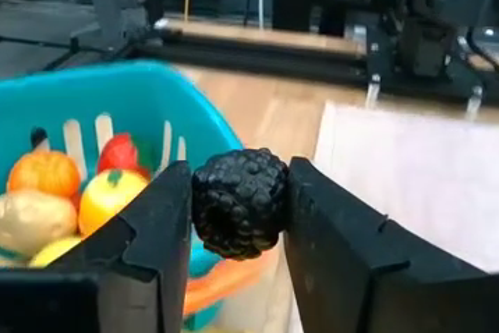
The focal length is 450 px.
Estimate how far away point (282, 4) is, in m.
0.87
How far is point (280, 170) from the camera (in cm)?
9.9
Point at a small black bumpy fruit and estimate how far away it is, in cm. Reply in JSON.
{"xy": [240, 183], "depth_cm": 9.6}
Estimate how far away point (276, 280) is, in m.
0.29
